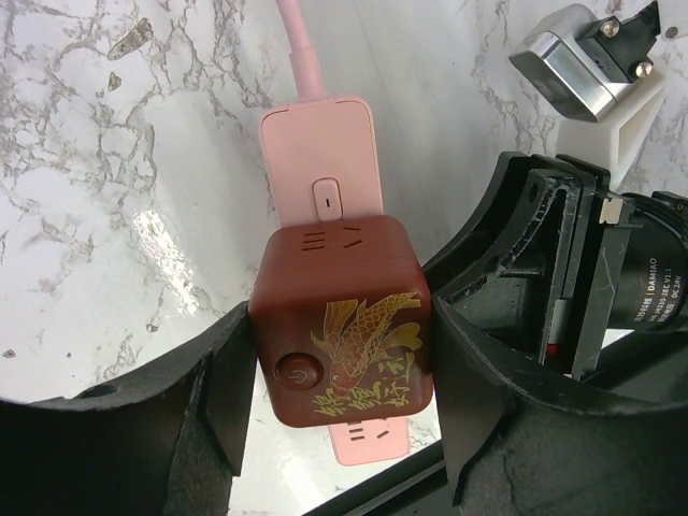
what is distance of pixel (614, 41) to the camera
0.149 meters

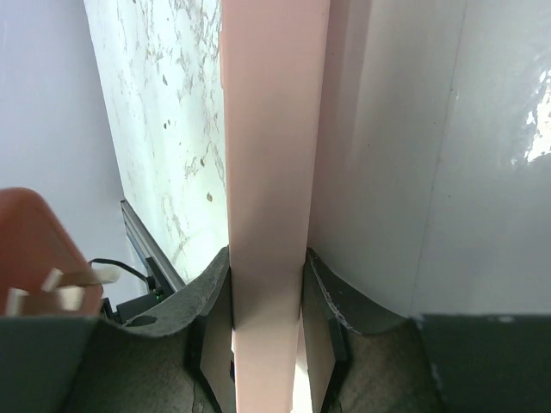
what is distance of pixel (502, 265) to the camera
0.083 meters

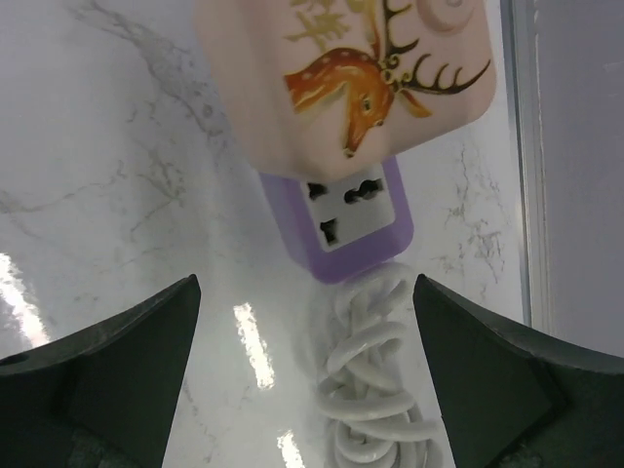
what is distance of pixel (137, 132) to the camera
0.148 meters

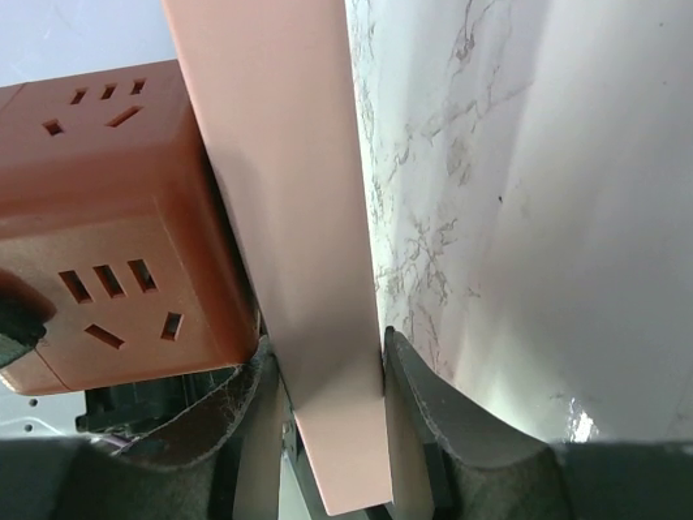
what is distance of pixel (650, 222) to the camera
0.091 meters

